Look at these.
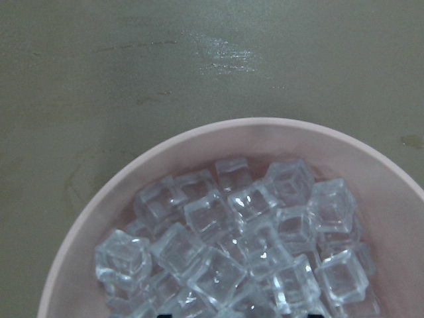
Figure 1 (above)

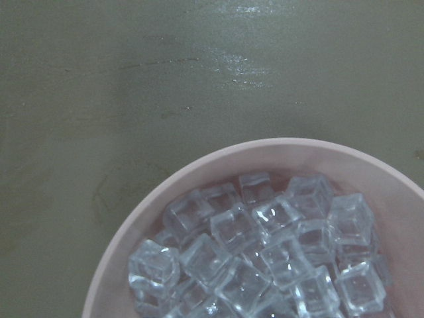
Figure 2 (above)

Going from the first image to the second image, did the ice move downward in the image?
yes
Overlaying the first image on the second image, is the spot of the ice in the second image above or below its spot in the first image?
below
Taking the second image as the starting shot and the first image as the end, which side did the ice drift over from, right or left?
left
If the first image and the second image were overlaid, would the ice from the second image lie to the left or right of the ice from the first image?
left
